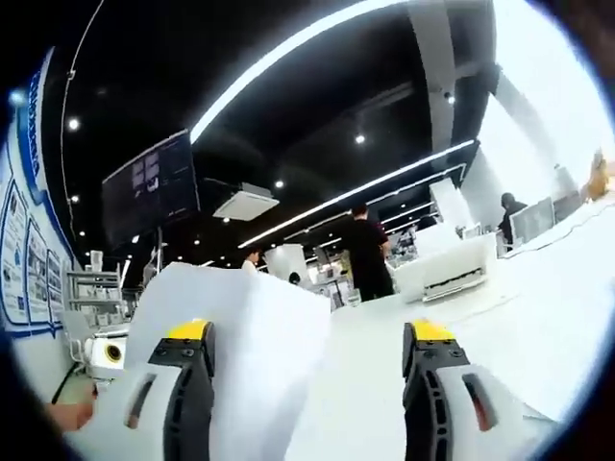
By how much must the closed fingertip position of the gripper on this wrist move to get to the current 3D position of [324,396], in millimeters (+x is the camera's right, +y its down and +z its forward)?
(13, 194, 107)

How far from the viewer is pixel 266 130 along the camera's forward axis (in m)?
2.41

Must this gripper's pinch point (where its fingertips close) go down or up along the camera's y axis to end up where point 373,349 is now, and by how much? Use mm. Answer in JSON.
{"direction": "down", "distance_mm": 198}

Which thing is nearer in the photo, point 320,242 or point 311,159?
point 311,159

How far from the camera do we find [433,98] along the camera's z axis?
6.862 ft

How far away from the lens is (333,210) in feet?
17.91

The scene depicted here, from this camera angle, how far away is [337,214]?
5.76m

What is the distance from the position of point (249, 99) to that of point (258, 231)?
376.2 centimetres

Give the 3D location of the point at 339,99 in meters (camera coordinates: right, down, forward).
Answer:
(0.408, -1.735, 2.183)

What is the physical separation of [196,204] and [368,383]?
70.1 centimetres

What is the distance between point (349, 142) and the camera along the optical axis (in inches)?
119.70

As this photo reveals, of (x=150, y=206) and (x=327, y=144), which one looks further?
(x=327, y=144)

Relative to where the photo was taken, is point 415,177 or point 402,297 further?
point 415,177

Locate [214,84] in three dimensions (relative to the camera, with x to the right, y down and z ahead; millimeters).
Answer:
(-980, -1560, 1530)

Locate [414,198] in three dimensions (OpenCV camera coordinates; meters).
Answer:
(3.384, -1.115, 5.741)

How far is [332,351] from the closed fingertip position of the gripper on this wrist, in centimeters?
38.9

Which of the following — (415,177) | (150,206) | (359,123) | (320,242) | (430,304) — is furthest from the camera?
(320,242)

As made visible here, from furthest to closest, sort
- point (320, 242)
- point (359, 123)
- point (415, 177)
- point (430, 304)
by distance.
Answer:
point (320, 242), point (415, 177), point (359, 123), point (430, 304)

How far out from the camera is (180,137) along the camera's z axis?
613 mm

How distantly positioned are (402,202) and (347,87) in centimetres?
470.2

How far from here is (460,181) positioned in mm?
5077

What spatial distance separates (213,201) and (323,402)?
12.318 feet

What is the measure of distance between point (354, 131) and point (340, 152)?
510 millimetres

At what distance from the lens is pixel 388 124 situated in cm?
275.2

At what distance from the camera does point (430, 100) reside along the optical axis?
2146 millimetres

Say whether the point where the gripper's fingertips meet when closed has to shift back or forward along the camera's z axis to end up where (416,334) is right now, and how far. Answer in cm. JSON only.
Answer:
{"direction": "back", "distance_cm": 5.0}

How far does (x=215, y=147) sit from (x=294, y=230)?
12.233 ft
